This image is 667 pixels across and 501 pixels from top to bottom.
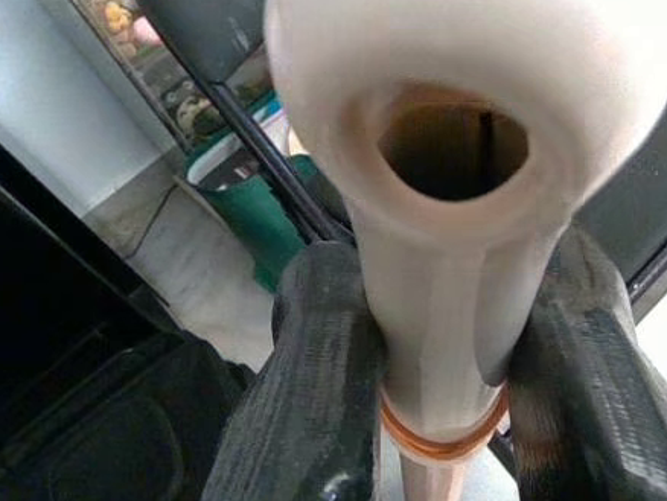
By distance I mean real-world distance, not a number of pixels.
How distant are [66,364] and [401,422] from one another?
866 millimetres

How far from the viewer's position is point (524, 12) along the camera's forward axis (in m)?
0.053

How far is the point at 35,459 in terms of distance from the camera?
0.830m

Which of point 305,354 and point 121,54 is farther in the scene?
point 121,54

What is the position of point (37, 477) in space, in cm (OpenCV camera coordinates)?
(-36.6, 28.2, 81.0)

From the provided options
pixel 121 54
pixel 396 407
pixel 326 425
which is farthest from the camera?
pixel 121 54

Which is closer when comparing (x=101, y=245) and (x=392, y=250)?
(x=392, y=250)

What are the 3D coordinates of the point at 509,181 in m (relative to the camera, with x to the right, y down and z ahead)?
(0.017, -0.007, 0.060)

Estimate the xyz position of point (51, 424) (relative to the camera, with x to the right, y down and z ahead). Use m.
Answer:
(-0.363, 0.225, 0.841)

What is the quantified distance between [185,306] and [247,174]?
31.6 centimetres

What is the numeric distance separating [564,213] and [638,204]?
48.0 centimetres

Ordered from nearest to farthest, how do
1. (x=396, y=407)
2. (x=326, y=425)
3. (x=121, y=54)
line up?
1. (x=326, y=425)
2. (x=396, y=407)
3. (x=121, y=54)

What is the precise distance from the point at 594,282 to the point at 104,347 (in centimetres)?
89.2

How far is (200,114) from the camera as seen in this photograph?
1.186m

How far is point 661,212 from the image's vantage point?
18.42 inches

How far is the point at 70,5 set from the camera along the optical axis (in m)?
0.892

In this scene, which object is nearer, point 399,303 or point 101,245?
point 399,303

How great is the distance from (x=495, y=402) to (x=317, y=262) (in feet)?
0.115

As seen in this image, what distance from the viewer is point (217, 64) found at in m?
0.526

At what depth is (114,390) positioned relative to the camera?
33.11 inches

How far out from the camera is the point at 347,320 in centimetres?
7.7

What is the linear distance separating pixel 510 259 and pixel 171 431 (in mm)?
771

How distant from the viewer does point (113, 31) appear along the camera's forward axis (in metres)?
0.928
